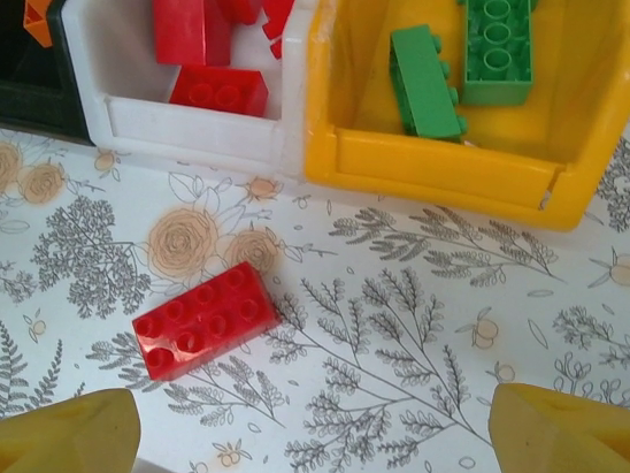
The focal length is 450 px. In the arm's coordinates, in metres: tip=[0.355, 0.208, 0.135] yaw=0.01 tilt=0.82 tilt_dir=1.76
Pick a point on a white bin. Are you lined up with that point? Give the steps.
White bin: pixel (192, 134)
Spot straight below the gripper: (361, 408)
Gap right in the image ≈ -0.073 m
Gap up in the image ≈ 0.128 m
Image right, in the arm's axes = (cos(yaw), sin(yaw)) = (cos(0.01), sin(0.01)) = (1.000, 0.010)
Image up, in the arm's axes = (-sin(yaw), cos(yaw)) = (-0.010, 1.000)
Move = gap right × image right + gap up × image up = -0.073 × (1.000, 0.010) + 0.128 × (-0.010, 1.000) = (-0.074, 0.127) m
New position = tip + move = (0.355, 0.208) + (-0.074, 0.127) = (0.281, 0.335) m
Length of the move = √((-0.074)² + 0.127²) = 0.147 m
Lined up (within 0.02 m)? 0.147 ≥ 0.02, so no
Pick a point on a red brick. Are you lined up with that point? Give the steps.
Red brick: pixel (204, 320)
Spot straight below the gripper: (361, 408)
Gap right in the image ≈ -0.069 m
Gap up in the image ≈ 0.040 m
Image right, in the arm's axes = (cos(yaw), sin(yaw)) = (cos(0.01), sin(0.01)) = (1.000, 0.010)
Image up, in the arm's axes = (-sin(yaw), cos(yaw)) = (-0.010, 1.000)
Move = gap right × image right + gap up × image up = -0.069 × (1.000, 0.010) + 0.040 × (-0.010, 1.000) = (-0.069, 0.039) m
New position = tip + move = (0.355, 0.208) + (-0.069, 0.039) = (0.286, 0.247) m
Length of the move = √((-0.069)² + 0.039²) = 0.079 m
Lined up (within 0.02 m)? 0.079 ≥ 0.02, so no
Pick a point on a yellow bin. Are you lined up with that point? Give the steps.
Yellow bin: pixel (444, 168)
Spot straight below the gripper: (361, 408)
Gap right in the image ≈ 0.044 m
Gap up in the image ≈ 0.095 m
Image right, in the arm's axes = (cos(yaw), sin(yaw)) = (cos(0.01), sin(0.01)) = (1.000, 0.010)
Image up, in the arm's axes = (-sin(yaw), cos(yaw)) = (-0.010, 1.000)
Move = gap right × image right + gap up × image up = 0.044 × (1.000, 0.010) + 0.095 × (-0.010, 1.000) = (0.043, 0.095) m
New position = tip + move = (0.355, 0.208) + (0.043, 0.095) = (0.398, 0.303) m
Length of the move = √(0.043² + 0.095²) = 0.104 m
Lined up (within 0.02 m)? 0.104 ≥ 0.02, so no
